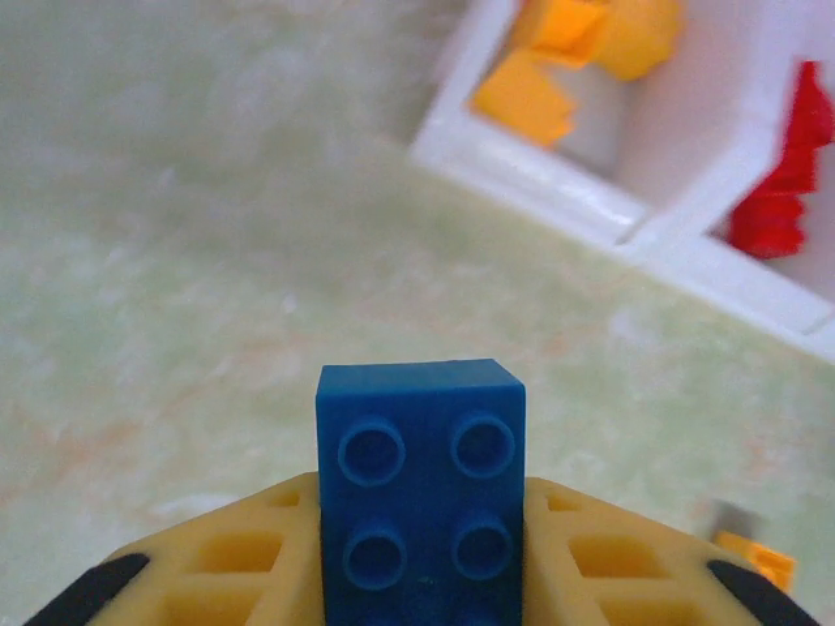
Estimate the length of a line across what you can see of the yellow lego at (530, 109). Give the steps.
True size ≈ 4.0 cm
Opposite edges: (493, 71), (558, 137)
Apparent size = √((558 - 493)² + (137 - 71)²) = 93 px
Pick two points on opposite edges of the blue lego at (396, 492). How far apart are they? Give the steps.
True size ≈ 2.8 cm
Opposite edges: (320, 492), (523, 492)
Apparent size = 523 - 320 = 203 px
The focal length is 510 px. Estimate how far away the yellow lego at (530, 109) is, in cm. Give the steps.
Depth = focal length × true size / apparent size = 510 × 4.0 / 93 = 21.9 cm
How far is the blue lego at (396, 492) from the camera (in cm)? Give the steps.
Depth = focal length × true size / apparent size = 510 × 2.8 / 203 = 7.0 cm
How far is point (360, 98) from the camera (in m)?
0.235
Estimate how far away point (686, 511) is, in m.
0.272
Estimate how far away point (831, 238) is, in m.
0.276
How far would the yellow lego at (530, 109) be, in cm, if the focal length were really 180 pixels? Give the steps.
Depth = focal length × true size / apparent size = 180 × 4.0 / 93 = 7.7 cm
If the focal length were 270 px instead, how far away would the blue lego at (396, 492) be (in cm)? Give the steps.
Depth = focal length × true size / apparent size = 270 × 2.8 / 203 = 3.7 cm
